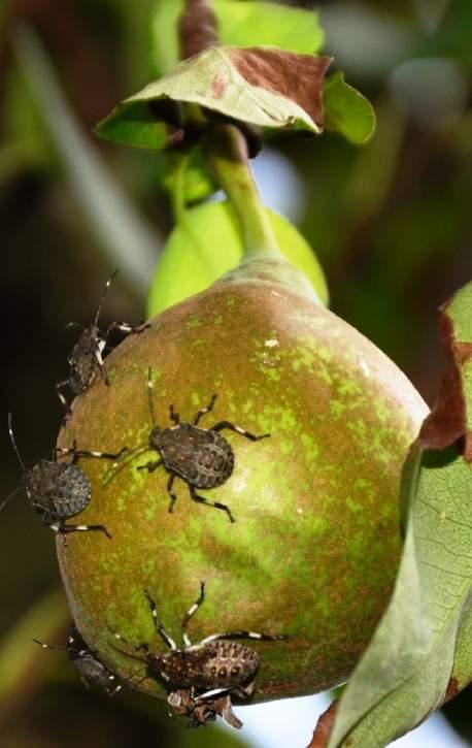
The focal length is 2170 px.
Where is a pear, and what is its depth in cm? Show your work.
Position in the image: (268, 490)
Opposite edges: (166, 694), (290, 289)
Span in pixels = √((290 − 166)² + (694 − 289)²) = 424 px
Real span ≈ 5.2 cm
Depth = focal length × real span ÷ span in pixels = 2170 × 5.2 ÷ 424 = 26.6 cm
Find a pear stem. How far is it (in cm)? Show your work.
Position in the image: (240, 189)
Opposite edges: (216, 126), (267, 257)
Span in pixels = √((267 − 216)² + (257 − 126)²) = 141 px
Real span ≈ 2.0 cm
Depth = focal length × real span ÷ span in pixels = 2170 × 2.0 ÷ 141 = 30.8 cm
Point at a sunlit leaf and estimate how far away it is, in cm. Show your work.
Position in the image: (218, 254)
Opposite edges: (157, 266), (305, 241)
Span in pixels = √((305 − 157)² + (266 − 241)²) = 150 px
Real span ≈ 2.3 cm
Depth = focal length × real span ÷ span in pixels = 2170 × 2.3 ÷ 150 = 33.3 cm
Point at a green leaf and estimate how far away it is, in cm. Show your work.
Position in the image: (230, 92)
Opposite edges: (98, 125), (323, 75)
Span in pixels = √((323 − 98)² + (125 − 75)²) = 230 px
Real span ≈ 3.0 cm
Depth = focal length × real span ÷ span in pixels = 2170 × 3.0 ÷ 230 = 28.3 cm
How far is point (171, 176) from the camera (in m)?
0.351
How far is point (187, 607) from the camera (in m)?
0.262
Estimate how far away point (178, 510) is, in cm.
26.2
